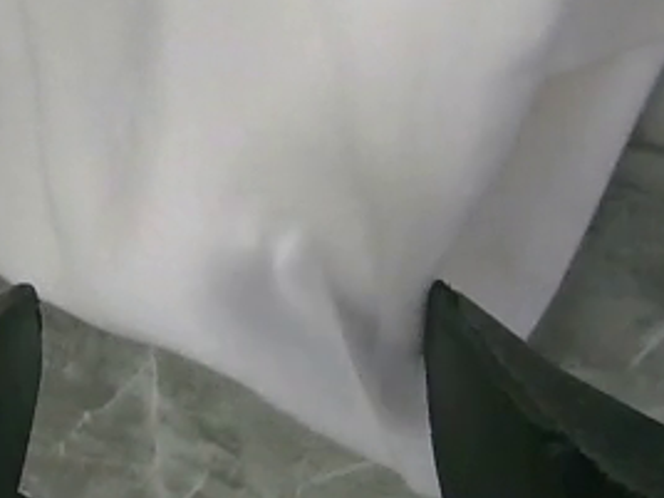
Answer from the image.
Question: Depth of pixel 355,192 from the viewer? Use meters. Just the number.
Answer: 0.171

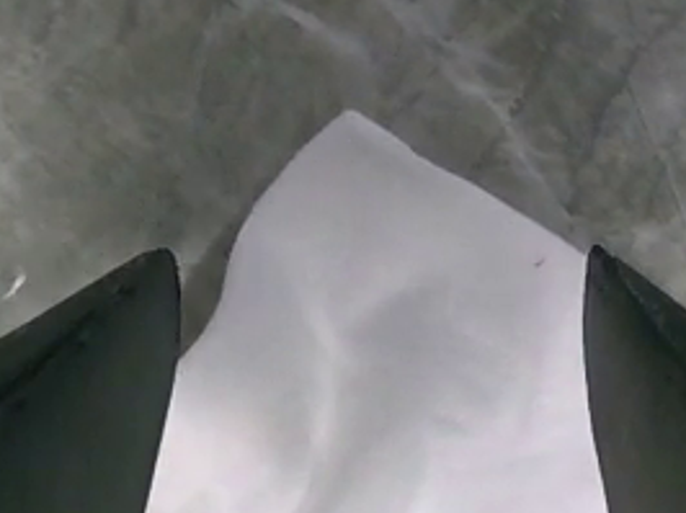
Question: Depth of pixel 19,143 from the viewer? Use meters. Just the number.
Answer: 0.150

